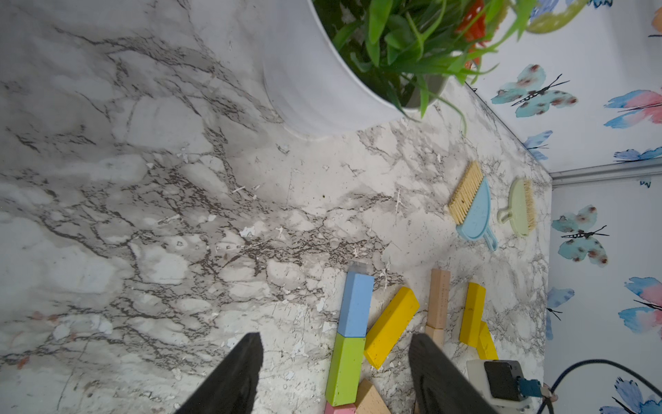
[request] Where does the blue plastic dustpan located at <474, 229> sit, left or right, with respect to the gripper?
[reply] With respect to the fingers, the blue plastic dustpan located at <474, 229> is located on the right.
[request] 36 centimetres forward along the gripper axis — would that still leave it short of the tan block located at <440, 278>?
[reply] No
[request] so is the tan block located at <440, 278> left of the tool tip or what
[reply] No
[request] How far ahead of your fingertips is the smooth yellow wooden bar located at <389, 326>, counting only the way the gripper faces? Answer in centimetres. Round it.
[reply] In the gripper's forward direction, the gap from the tips to the smooth yellow wooden bar located at <389, 326> measures 12 centimetres.
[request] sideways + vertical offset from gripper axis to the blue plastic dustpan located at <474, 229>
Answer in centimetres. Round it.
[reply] The sideways and vertical offset from the gripper's axis to the blue plastic dustpan located at <474, 229> is 24 centimetres to the right and 12 centimetres down.
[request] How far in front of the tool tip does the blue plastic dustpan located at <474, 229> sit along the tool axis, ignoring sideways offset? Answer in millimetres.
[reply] Along the gripper's pointing direction, the blue plastic dustpan located at <474, 229> lies ahead of the fingertips by 285 millimetres.
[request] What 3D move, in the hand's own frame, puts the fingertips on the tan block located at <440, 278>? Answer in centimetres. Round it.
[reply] In the end effector's own frame, reaching the tan block located at <440, 278> takes a move of 15 centimetres to the right, 14 centimetres down and 19 centimetres forward.
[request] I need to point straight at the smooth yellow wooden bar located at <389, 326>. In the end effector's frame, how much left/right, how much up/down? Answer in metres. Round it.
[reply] Aligning the claw with the smooth yellow wooden bar located at <389, 326> in the end effector's frame takes 0.06 metres to the right and 0.15 metres down.
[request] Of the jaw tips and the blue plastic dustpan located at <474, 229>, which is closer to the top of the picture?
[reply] The blue plastic dustpan located at <474, 229> is closer to the top edge than the jaw tips.
